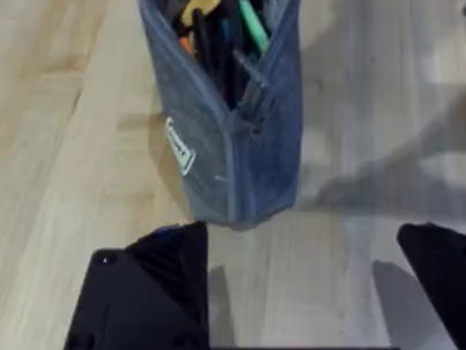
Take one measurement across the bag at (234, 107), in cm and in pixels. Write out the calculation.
Actual span ≈ 9.0 cm
Opposite edges: (163, 109), (301, 107)
Span in pixels = sqrt((301 - 163)^2 + (109 - 107)^2) = 138 px
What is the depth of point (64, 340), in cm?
28.1
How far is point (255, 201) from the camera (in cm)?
25.9
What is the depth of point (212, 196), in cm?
27.1
